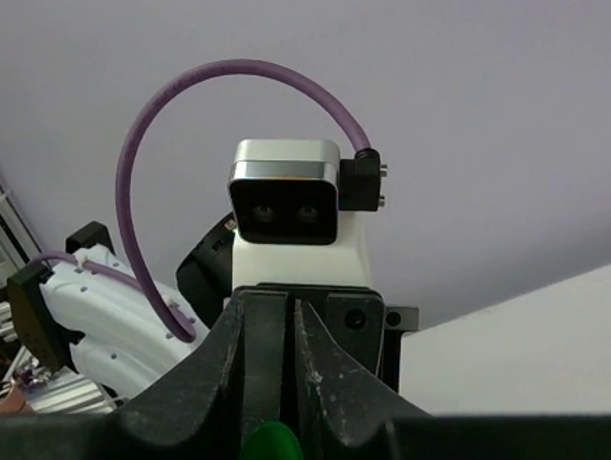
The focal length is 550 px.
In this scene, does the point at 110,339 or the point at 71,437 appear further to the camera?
the point at 110,339

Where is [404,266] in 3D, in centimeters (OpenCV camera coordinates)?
(13.3, 5.0, 74.6)

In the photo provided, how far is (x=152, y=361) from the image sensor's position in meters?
0.408

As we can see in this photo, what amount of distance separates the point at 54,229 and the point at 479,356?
0.540m

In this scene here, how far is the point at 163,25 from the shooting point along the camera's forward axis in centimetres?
59.0

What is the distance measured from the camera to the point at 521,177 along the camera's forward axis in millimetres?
711

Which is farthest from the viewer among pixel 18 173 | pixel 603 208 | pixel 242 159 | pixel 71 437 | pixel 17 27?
pixel 603 208

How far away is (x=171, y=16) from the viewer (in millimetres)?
587

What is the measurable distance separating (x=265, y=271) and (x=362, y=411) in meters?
0.150

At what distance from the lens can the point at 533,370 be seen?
598 millimetres

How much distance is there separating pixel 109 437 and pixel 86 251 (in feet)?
1.464

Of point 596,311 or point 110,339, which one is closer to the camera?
point 110,339

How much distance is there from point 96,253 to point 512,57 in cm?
50.8

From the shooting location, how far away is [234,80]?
0.621 m

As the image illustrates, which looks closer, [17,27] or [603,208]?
[17,27]

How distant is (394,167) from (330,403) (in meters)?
0.620

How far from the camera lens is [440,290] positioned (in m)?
0.768

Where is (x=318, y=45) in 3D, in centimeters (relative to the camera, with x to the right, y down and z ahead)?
(1.4, -20.6, 61.5)

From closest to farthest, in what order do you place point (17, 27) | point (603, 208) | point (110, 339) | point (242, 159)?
1. point (242, 159)
2. point (110, 339)
3. point (17, 27)
4. point (603, 208)

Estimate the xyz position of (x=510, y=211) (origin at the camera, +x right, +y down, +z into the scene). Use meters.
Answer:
(0.268, -0.024, 0.729)

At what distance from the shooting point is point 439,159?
0.687 m

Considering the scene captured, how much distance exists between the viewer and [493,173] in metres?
0.703

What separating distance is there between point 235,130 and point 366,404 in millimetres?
587
